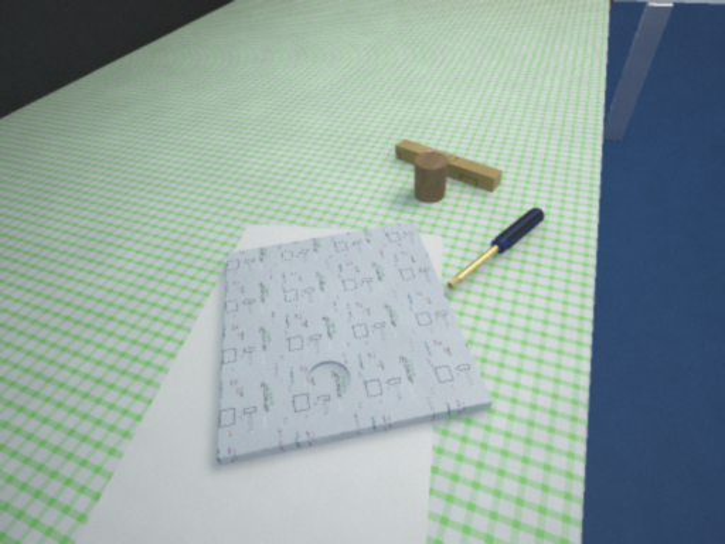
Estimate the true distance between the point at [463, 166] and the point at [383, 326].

About 9 inches

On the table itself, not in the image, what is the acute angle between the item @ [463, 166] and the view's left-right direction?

About 39°

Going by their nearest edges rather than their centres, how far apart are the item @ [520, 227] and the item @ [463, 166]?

About 2 inches

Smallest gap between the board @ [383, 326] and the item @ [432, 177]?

About 2 inches

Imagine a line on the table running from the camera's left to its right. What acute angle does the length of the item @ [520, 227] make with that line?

About 43°

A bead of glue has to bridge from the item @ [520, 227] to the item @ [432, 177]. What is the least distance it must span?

About 3 inches

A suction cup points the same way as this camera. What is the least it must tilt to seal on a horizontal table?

About 45°

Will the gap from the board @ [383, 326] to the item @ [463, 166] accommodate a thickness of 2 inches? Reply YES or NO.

YES

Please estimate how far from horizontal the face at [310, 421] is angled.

About 0°

